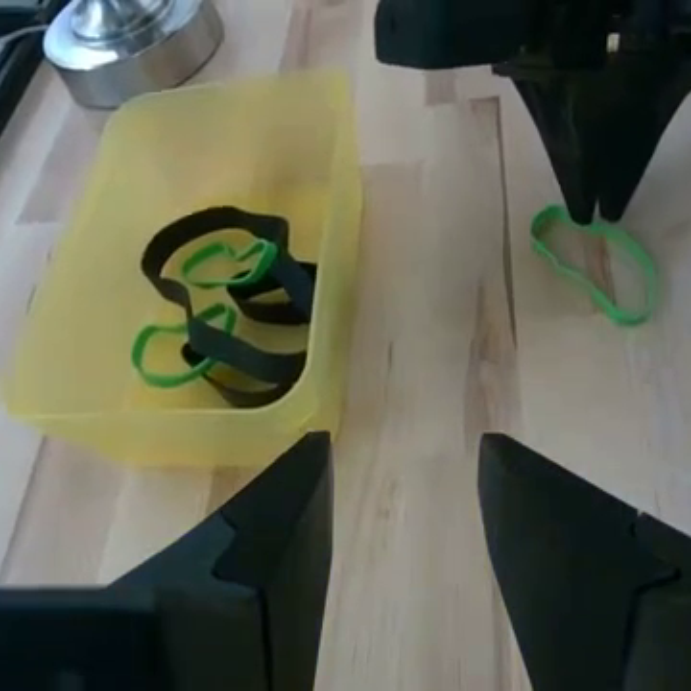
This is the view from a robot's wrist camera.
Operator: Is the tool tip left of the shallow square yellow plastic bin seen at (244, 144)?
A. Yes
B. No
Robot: B.
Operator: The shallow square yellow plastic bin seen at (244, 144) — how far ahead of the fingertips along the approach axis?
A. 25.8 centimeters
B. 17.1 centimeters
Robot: A.
